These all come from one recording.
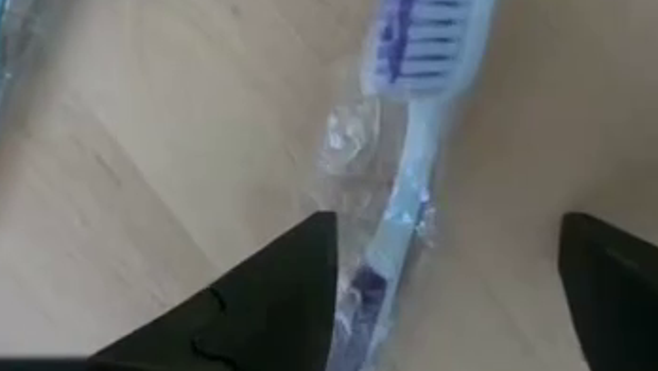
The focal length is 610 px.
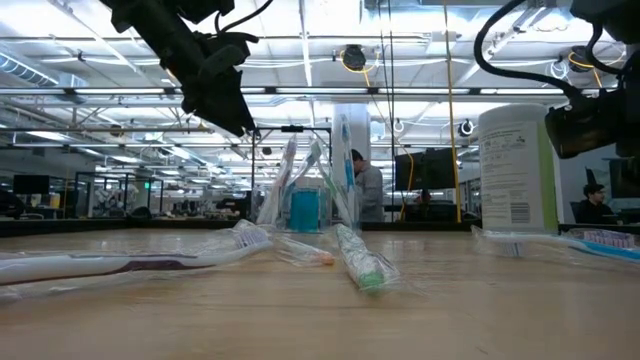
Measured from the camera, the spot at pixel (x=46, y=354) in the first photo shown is 13.5 centimeters away.
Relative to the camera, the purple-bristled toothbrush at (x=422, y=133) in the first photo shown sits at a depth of 9.1 centimeters.
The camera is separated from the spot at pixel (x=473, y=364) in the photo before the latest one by 10.5 centimeters.
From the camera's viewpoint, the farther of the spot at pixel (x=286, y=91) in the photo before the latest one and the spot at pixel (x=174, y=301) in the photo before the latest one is the spot at pixel (x=174, y=301) in the photo before the latest one.
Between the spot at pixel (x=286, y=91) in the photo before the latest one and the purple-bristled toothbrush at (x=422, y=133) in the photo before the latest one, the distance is 2.3 centimeters.
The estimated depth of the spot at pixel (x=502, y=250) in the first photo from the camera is 9.6 centimeters.
